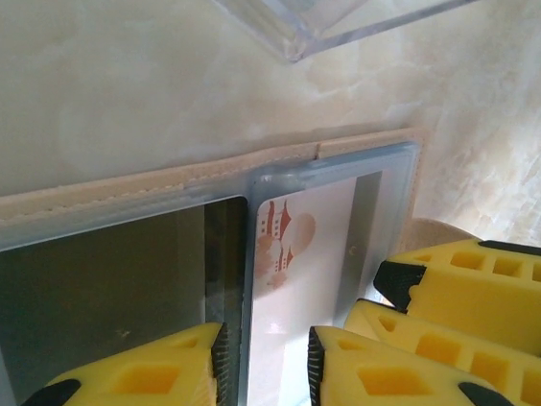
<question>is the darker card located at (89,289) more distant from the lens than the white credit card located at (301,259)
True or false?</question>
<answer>false</answer>
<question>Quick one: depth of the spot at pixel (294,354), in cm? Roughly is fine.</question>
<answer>13</answer>
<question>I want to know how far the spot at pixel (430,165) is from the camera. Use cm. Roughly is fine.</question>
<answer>16</answer>
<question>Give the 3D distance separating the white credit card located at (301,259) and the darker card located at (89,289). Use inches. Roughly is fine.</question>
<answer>2</answer>
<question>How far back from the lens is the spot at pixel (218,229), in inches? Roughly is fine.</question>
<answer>4</answer>
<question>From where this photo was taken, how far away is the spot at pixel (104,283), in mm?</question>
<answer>78</answer>
